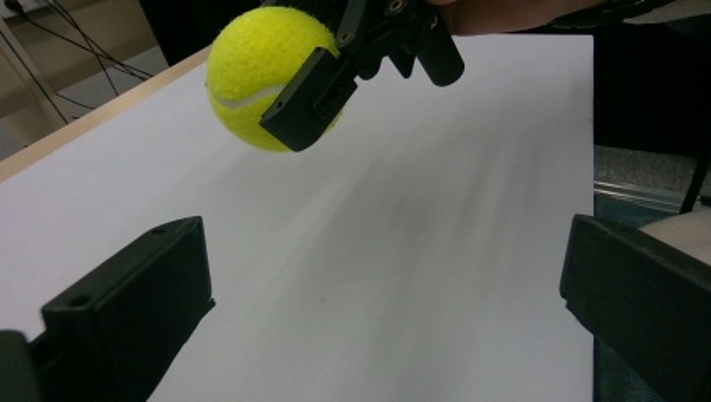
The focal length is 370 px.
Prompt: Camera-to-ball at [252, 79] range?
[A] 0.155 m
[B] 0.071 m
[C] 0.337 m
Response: [A]

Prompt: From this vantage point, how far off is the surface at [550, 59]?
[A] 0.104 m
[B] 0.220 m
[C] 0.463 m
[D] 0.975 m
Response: [C]

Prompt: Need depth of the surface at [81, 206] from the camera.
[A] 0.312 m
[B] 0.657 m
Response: [A]

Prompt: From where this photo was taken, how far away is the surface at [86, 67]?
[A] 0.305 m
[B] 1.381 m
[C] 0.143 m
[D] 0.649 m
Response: [B]

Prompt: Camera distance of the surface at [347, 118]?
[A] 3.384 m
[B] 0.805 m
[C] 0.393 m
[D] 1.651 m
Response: [C]

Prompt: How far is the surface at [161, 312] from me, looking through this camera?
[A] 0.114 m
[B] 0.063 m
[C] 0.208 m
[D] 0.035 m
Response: [B]

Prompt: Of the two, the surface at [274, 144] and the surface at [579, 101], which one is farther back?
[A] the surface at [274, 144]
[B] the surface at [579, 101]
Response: [B]

